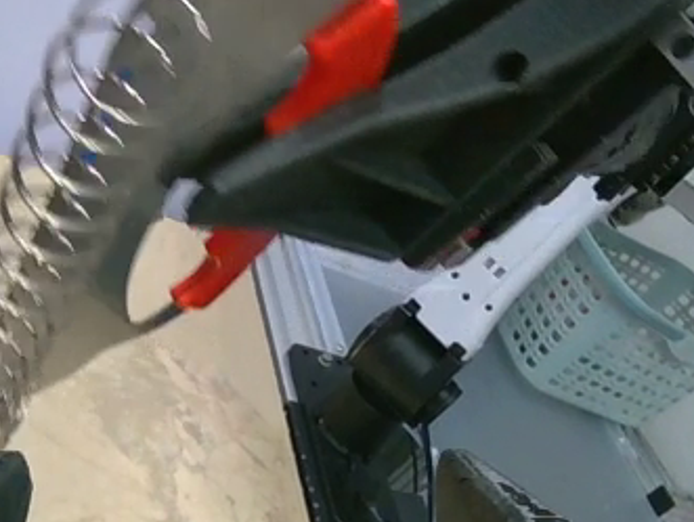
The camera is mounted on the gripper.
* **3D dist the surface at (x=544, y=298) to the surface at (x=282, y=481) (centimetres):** 46.5
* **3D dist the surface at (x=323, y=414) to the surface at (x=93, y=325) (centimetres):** 51.8
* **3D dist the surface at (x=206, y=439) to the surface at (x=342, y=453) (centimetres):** 12.9
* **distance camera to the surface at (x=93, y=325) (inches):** 7.8
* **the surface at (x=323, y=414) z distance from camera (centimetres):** 70.2
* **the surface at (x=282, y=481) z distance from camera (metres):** 0.637
